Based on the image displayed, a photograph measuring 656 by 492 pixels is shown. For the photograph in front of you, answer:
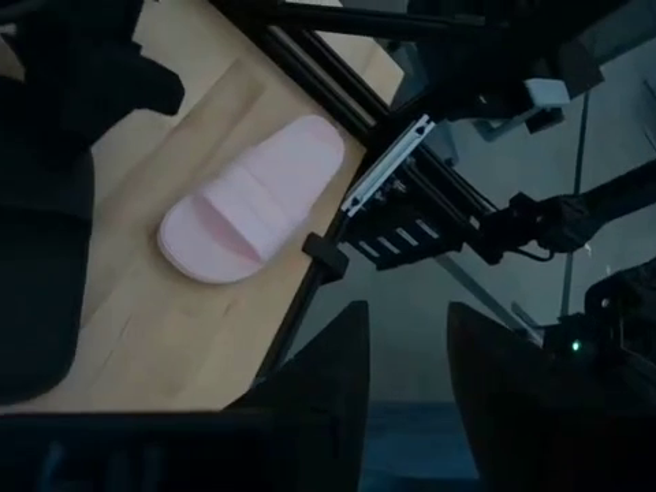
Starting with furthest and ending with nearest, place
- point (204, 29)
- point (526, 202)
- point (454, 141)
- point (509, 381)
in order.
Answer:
point (454, 141), point (526, 202), point (204, 29), point (509, 381)

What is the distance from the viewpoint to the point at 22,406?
0.34 m

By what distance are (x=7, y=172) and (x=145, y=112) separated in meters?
0.14

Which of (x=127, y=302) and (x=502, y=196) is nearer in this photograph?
(x=127, y=302)

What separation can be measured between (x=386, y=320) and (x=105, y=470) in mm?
1640

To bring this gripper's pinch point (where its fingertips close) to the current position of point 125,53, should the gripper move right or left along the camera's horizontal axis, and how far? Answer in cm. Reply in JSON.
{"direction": "left", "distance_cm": 14.1}

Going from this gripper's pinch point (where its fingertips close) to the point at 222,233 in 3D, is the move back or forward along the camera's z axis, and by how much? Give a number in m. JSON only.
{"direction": "forward", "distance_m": 0.306}

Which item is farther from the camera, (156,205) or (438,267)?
(438,267)

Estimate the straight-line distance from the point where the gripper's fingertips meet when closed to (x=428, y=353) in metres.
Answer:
1.71

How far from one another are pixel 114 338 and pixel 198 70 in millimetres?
288

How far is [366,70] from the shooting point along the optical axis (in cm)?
63.9

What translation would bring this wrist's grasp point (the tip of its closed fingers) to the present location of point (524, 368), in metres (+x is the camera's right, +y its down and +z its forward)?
(0.011, -0.001, -0.040)

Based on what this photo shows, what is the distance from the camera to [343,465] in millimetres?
67

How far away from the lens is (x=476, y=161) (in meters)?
2.22

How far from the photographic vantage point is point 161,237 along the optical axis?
1.298 feet

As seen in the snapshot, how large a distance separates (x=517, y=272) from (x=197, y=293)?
2.15 metres

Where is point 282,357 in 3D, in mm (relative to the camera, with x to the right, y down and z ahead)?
(-46, 115, 461)

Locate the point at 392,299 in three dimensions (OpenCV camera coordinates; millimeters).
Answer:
(253, 208, 1685)

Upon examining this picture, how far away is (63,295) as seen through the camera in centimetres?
35.5

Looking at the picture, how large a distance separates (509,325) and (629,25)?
4.420ft

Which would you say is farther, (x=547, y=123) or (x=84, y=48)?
(x=547, y=123)

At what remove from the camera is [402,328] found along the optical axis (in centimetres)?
167.5

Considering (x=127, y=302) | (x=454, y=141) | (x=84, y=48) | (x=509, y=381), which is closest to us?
(x=509, y=381)

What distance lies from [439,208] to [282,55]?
0.30m

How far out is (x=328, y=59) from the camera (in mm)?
577

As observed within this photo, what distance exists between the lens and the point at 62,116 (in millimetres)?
313

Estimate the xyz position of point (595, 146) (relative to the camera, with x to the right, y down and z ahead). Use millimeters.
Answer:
(2074, -770, 3248)
